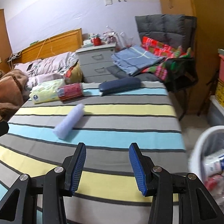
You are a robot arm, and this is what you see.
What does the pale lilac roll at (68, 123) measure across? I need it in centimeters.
Best guess: 3 centimeters.
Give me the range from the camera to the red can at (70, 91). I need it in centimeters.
The depth is 38 centimeters.
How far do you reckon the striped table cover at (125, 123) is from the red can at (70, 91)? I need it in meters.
About 0.21 meters apart.
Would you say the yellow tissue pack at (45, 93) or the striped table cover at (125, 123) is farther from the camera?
The yellow tissue pack, I'd say.
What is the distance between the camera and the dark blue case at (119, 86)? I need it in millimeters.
Somewhere near 384 millimeters.
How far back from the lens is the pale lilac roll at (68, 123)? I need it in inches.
It's roughly 11 inches from the lens.
